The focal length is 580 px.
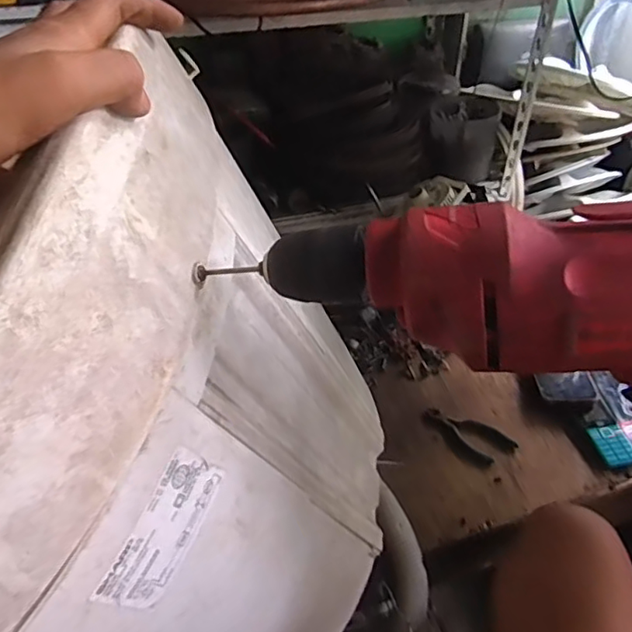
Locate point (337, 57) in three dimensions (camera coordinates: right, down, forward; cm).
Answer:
(4.6, -56.2, 122.7)

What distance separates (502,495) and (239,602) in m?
0.454

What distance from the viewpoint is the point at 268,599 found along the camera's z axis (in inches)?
16.82

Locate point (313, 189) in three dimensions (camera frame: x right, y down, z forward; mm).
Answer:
(-6, -238, 1072)

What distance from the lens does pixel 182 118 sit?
312 mm

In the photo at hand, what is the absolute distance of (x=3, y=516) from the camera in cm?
21.4

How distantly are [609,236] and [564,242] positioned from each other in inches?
0.69

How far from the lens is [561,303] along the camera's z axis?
0.775 feet

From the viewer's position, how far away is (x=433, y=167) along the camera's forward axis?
120.8 centimetres

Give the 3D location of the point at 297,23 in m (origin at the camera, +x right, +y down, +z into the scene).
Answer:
(-0.028, -0.439, 0.847)

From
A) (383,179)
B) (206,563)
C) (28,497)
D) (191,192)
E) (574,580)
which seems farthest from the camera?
(383,179)

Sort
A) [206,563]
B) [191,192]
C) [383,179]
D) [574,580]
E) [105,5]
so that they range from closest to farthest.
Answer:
[105,5] → [191,192] → [206,563] → [574,580] → [383,179]

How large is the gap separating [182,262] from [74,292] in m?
0.075

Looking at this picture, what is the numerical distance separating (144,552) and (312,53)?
3.773 feet

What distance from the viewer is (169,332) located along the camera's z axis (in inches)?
10.93

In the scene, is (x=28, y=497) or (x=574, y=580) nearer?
(x=28, y=497)

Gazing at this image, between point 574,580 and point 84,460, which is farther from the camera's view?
point 574,580

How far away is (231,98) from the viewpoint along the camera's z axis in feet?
3.235

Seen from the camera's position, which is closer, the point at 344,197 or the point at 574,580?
the point at 574,580

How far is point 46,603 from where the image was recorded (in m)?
0.253

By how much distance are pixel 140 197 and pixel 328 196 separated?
0.842 metres

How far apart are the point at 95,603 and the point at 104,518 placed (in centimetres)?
4.7

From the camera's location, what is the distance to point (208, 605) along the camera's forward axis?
36.5 centimetres
